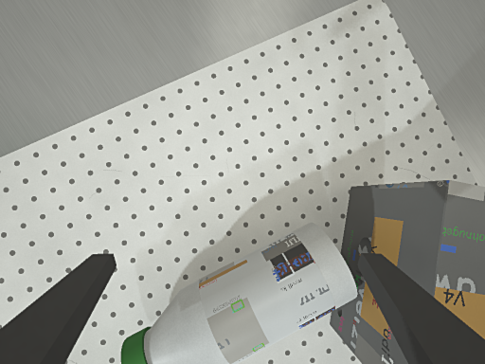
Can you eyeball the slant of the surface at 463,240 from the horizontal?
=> 0°.
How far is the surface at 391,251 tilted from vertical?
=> 0°.
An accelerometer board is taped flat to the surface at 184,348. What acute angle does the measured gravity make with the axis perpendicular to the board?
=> 27°.
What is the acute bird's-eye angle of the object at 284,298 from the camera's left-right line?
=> 26°.
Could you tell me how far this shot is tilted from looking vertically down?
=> 5°.
